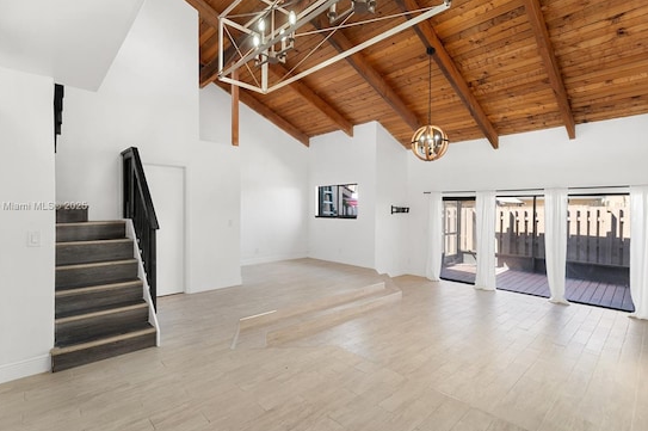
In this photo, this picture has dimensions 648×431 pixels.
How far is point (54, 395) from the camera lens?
247 centimetres

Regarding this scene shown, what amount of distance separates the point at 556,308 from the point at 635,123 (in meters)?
3.08

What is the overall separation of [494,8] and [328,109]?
3573 mm

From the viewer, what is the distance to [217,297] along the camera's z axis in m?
4.88

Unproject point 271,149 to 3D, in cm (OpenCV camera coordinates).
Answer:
(-133, -165, 810)

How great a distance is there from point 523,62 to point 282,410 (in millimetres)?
5212

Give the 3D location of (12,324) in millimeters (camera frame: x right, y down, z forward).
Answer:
(-2569, 892, 2655)

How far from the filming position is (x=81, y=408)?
2.33 metres

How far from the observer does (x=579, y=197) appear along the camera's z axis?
5.79 metres

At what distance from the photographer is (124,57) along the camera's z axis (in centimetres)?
459

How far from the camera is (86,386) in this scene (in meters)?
2.59

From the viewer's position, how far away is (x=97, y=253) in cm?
352

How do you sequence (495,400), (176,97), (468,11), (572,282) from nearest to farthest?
(495,400)
(468,11)
(176,97)
(572,282)

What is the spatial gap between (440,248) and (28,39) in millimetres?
7106

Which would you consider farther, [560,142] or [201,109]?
[201,109]

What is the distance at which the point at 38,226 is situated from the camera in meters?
2.77

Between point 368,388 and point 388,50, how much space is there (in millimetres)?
4727

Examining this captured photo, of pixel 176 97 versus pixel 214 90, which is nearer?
pixel 176 97

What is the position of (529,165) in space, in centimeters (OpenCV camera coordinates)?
(373, -92, 604)

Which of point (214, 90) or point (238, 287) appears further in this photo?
point (214, 90)

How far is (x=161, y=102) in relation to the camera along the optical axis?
194 inches

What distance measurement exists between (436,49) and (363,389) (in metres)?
4.33

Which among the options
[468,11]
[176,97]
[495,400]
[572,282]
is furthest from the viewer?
[572,282]
